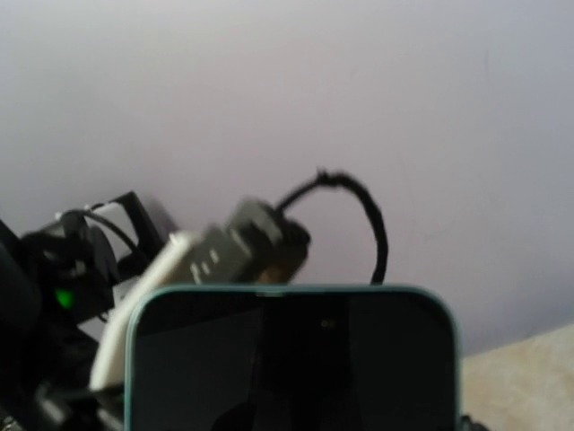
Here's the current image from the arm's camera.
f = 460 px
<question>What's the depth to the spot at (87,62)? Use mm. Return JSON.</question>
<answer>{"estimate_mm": 471}</answer>
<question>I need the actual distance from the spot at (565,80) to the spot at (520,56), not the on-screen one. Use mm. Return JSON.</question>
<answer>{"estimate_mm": 56}</answer>
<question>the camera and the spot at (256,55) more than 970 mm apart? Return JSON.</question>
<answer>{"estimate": false}</answer>
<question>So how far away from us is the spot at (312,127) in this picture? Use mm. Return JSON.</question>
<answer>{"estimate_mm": 465}</answer>
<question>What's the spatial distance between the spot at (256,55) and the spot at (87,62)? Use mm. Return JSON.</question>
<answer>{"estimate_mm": 193}</answer>
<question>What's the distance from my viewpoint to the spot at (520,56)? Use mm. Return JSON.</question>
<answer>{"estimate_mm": 409}</answer>
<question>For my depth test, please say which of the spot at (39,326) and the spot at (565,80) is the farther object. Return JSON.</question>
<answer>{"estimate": "spot at (565,80)"}</answer>
